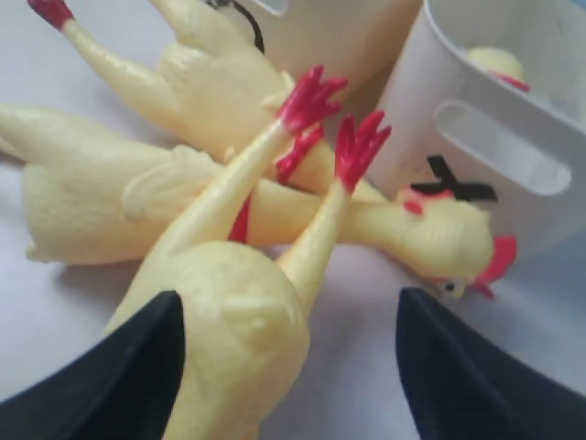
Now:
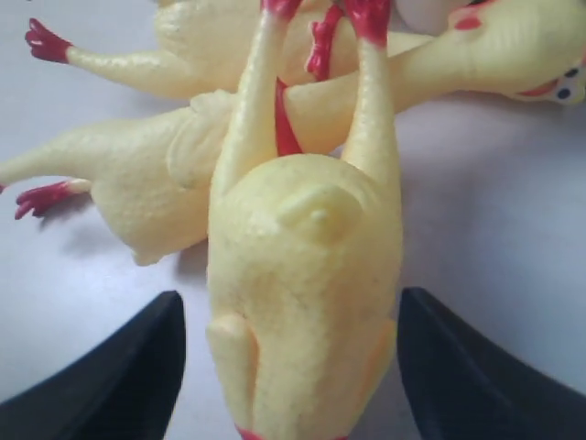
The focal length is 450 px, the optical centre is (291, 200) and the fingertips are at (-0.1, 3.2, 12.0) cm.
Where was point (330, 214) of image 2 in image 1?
[268, 327]
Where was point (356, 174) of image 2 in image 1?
[293, 293]
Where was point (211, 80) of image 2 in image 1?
[189, 125]
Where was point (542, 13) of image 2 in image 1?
[465, 230]
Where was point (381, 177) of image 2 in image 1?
[305, 297]
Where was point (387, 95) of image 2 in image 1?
[336, 231]
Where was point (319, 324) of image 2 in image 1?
[210, 415]
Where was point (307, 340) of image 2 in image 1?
[188, 422]
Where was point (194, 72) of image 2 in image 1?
[179, 112]
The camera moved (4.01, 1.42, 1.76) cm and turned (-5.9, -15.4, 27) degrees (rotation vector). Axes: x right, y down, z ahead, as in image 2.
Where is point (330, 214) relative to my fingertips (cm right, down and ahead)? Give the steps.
Same point in image 1: (268, 327)
Lens distortion: small
Without the rotation = (268, 327) rotated by (5.9, 15.4, -27) degrees = (436, 252)
Shift in x = 436 - 330 = 106 px
Pixels from centre = 436 - 291 = 145 px
Depth = (focal length * move right - pixels from centre * move ahead) / shift = (450 * 4.01 - 145 * 1.76) / 106 = (1804.5 - 255.2) / 106 = 1549.3 / 106 = 14.6 cm
Right of the camera = (x - centre x) * depth / focal length = (330 - 291) * 14.6 / 450 = 1.3 cm
Down from the camera = (y - centre y) * depth / focal length = (214 - 200) * 14.6 / 450 = 0.5 cm
From the fingertips = (right, down, depth) - fingertips = (1.3, 0.5, 14.6) - (-0.1, 3.2, 12.0) = (1.4, -2.7, 2.6) cm
Between the fingers? no
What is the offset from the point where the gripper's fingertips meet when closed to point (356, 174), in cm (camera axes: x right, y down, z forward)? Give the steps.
Same point in image 1: (293, 293)
Lens distortion: small
Without the rotation = (293, 293) rotated by (5.9, 15.4, -27) degrees = (445, 210)
Shift in x = 445 - 356 = 89 px
Pixels from centre = 445 - 291 = 154 px
Depth = (focal length * move right - pixels from centre * move ahead) / shift = (450 * 4.01 - 154 * 1.76) / 89 = (1804.5 - 271.04) / 89 = 1533.46 / 89 = 17.2 cm
Right of the camera = (x - centre x) * depth / focal length = (356 - 291) * 17.2 / 450 = 2.5 cm
Down from the camera = (y - centre y) * depth / focal length = (174 - 200) * 17.2 / 450 = -1.0 cm
From the fingertips = (right, down, depth) - fingertips = (2.5, -1.0, 17.2) - (-0.1, 3.2, 12.0) = (2.6, -4.2, 5.2) cm
Between the fingers? no
